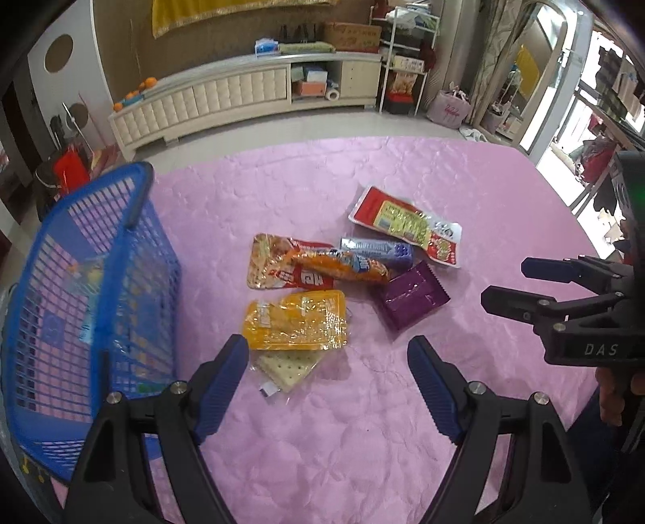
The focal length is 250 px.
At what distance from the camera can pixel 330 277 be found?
0.212 m

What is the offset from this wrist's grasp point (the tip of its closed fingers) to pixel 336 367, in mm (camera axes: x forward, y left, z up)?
(52, -8, -42)

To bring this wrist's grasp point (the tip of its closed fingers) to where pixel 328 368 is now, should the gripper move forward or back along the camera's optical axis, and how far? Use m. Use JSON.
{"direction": "forward", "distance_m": 0.051}

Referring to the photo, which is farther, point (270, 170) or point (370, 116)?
point (370, 116)

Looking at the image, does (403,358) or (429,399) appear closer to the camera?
(429,399)

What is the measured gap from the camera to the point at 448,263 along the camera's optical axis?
0.223 m

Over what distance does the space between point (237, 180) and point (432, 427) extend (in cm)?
34.0

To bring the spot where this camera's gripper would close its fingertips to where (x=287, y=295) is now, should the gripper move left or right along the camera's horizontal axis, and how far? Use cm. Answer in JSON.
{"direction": "left", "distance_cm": 3.4}

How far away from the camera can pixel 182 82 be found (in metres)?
0.734

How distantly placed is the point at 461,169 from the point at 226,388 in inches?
15.99

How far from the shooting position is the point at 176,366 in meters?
0.170

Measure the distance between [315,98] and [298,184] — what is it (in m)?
1.108

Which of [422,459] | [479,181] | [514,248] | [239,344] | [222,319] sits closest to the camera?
[239,344]

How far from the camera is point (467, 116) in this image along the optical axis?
1115 mm

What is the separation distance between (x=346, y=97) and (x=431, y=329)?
1311mm

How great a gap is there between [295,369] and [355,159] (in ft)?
0.898

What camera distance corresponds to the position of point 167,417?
1.91 inches

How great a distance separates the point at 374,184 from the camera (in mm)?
288

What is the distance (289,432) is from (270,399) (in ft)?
0.097

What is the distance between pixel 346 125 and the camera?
3.430 ft

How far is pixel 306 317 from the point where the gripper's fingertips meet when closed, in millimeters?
54

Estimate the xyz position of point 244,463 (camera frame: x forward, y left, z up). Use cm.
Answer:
(13.8, 6.3, -14.8)

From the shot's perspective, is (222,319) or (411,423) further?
(222,319)

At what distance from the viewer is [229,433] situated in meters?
0.150

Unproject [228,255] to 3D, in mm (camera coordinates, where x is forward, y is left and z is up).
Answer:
(231, 97, 14)

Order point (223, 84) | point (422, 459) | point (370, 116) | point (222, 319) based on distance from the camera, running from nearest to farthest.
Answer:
point (422, 459) → point (222, 319) → point (223, 84) → point (370, 116)

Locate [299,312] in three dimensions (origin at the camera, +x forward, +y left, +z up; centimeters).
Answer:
(18.4, 2.1, -3.3)
